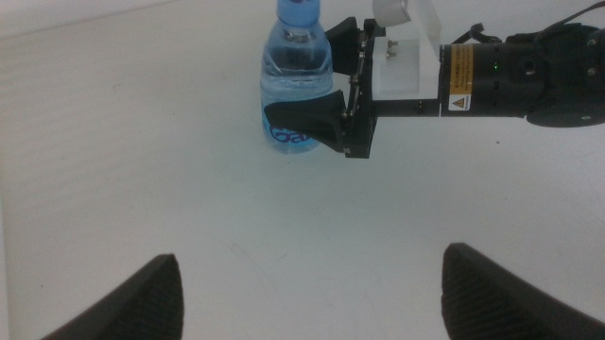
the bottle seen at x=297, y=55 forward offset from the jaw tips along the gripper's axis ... 242 millimeters
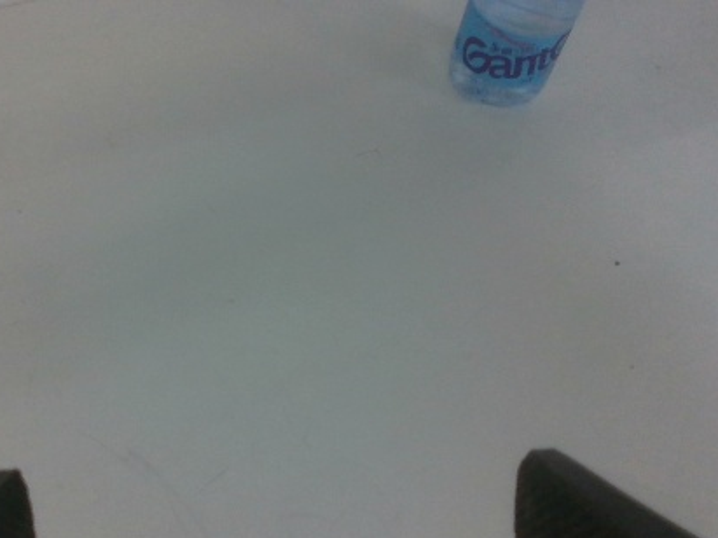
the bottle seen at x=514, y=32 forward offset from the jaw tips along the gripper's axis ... 384 millimeters
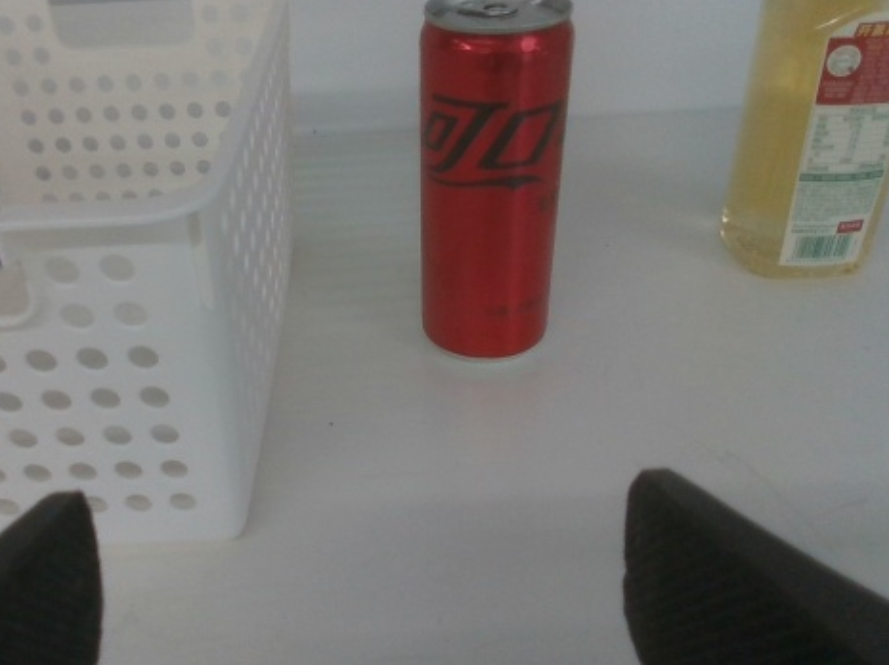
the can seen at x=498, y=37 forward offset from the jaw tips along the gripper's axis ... 204 millimeters
